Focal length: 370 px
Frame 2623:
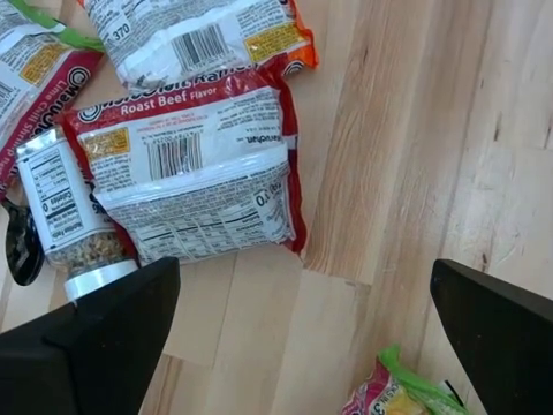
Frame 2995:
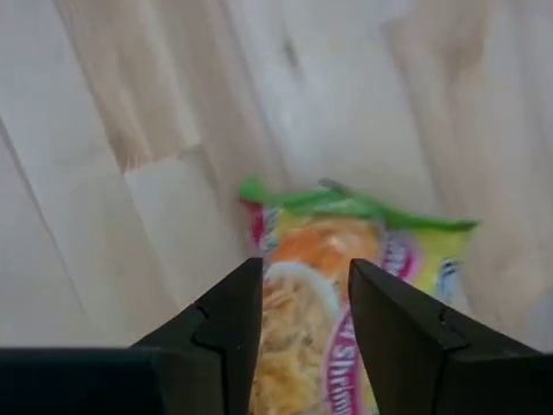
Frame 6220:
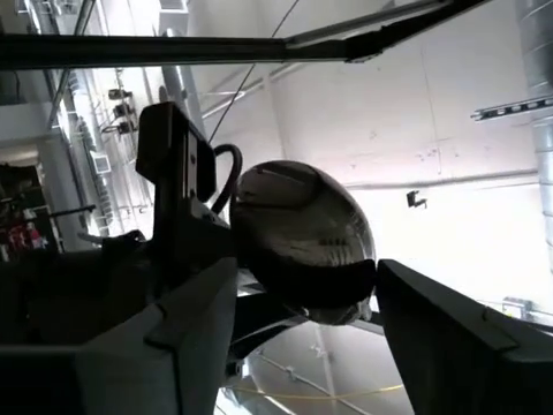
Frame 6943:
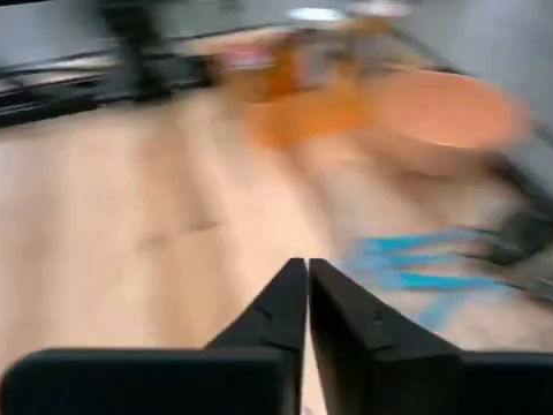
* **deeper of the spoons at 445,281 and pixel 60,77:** pixel 60,77
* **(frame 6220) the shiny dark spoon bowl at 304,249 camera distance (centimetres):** 11.1
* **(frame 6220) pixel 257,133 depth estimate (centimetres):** 332.9
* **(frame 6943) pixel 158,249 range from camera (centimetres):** 37.2
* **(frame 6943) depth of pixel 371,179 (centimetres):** 43.6
